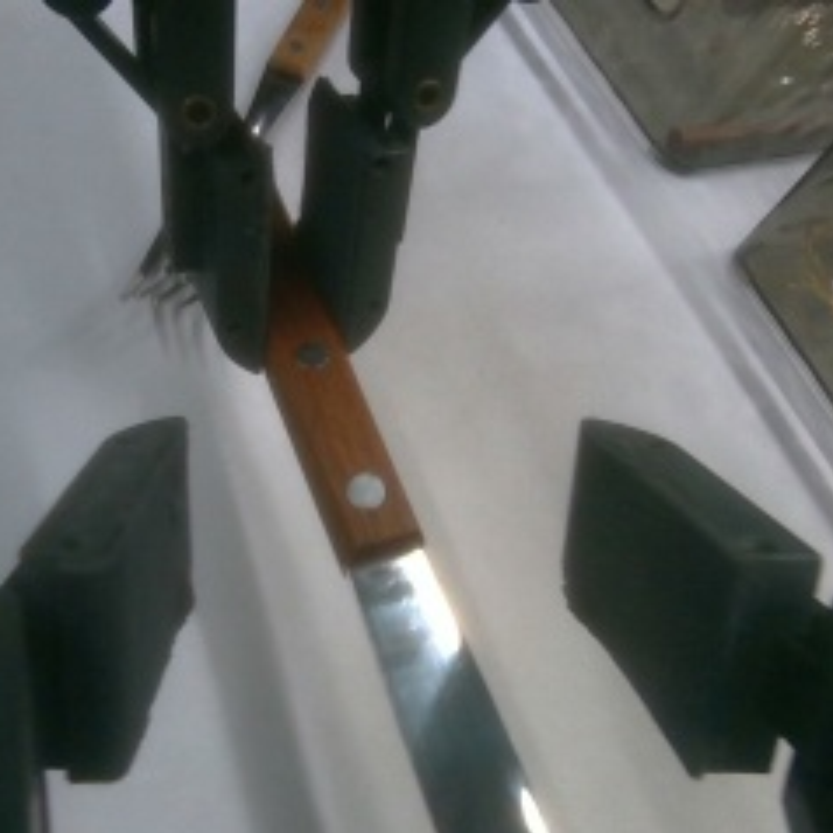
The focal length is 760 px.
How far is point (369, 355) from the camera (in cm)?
20.2
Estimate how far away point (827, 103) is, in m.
0.244
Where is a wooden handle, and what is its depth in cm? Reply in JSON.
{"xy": [369, 523], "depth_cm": 11.6}
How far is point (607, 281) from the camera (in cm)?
22.9
